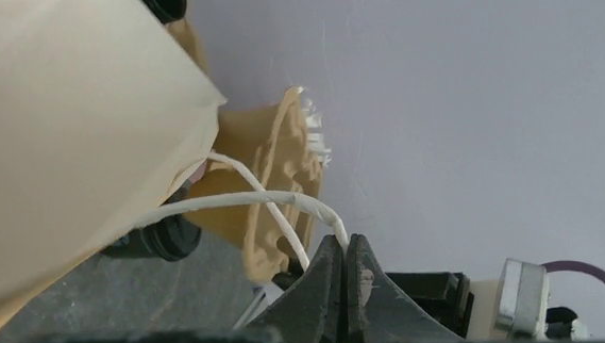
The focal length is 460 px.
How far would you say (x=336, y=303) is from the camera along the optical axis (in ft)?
0.293

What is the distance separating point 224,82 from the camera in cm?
87.8

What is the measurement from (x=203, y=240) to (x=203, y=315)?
120mm

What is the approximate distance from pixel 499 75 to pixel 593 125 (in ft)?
0.588

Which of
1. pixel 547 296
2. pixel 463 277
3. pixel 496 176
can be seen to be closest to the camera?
pixel 547 296

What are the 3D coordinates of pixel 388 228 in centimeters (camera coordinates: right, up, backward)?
(16.4, -10.8, -85.7)

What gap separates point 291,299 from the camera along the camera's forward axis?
0.090 metres

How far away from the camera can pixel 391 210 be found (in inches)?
33.40

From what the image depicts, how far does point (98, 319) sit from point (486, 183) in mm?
628

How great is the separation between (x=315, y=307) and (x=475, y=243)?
810 millimetres

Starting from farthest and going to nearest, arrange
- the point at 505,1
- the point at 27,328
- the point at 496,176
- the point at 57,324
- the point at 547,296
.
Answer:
the point at 496,176 > the point at 505,1 > the point at 57,324 > the point at 27,328 > the point at 547,296

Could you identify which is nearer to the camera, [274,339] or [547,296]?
[274,339]

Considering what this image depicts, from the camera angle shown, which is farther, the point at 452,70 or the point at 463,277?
the point at 452,70

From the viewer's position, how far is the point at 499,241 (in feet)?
2.650

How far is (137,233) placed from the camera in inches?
20.30

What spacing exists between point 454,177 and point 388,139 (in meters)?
0.137

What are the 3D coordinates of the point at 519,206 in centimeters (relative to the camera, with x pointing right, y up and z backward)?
(38.8, -6.2, -78.4)

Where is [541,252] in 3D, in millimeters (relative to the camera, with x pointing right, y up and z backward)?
(437, -148, -793)

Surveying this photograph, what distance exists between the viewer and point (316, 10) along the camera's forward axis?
0.804 meters

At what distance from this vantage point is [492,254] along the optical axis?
81.6cm

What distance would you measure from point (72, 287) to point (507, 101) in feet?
2.240

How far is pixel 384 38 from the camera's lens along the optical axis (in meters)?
0.784

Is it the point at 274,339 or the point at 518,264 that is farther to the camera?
the point at 518,264
